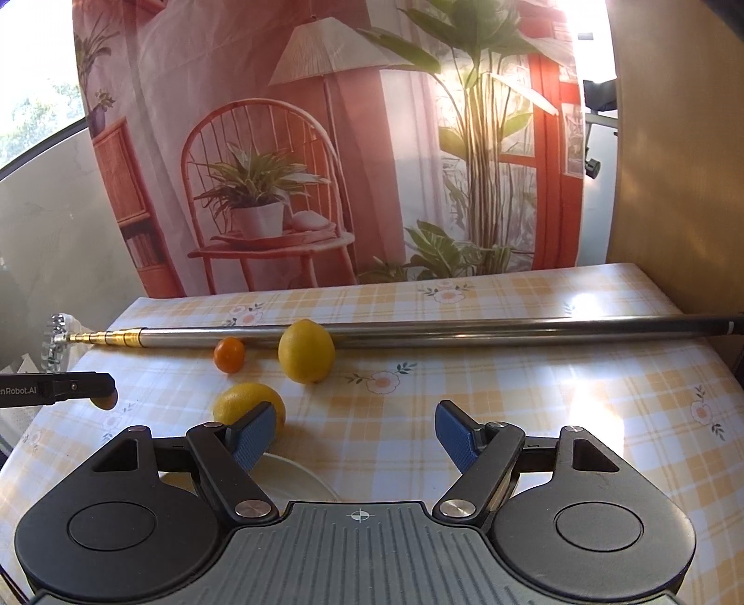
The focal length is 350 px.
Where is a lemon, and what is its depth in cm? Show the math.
Position in the image: (306, 345)
Endpoints: (296, 322), (316, 382)
Span in pixels = sqrt((316 - 296)^2 + (382 - 322)^2) = 63 px
Physical span: about 6.0 cm
Depth = focal length * physical span / span in pixels = 350 * 6.0 / 63 = 33.3 cm
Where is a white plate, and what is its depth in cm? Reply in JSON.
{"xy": [285, 480], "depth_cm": 23.3}
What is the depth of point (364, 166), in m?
0.650
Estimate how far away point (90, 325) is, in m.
1.093
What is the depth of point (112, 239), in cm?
102.8
